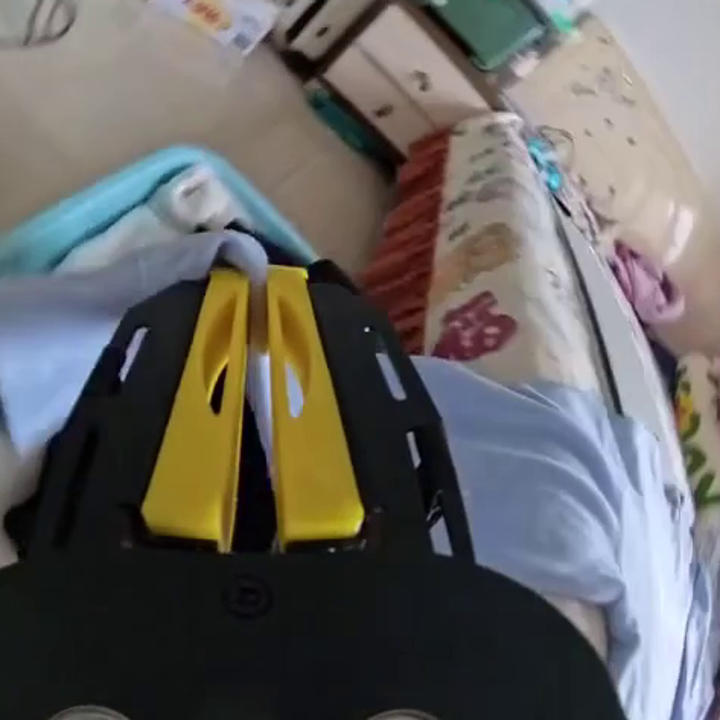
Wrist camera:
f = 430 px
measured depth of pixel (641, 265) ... 6.4 feet
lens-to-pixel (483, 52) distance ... 4.7 feet
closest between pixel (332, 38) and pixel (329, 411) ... pixel (329, 411)
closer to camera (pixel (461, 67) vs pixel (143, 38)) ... pixel (143, 38)
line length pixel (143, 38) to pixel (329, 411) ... 4.6 feet
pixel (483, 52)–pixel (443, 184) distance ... 2.7 feet
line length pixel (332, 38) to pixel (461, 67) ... 1.7 feet
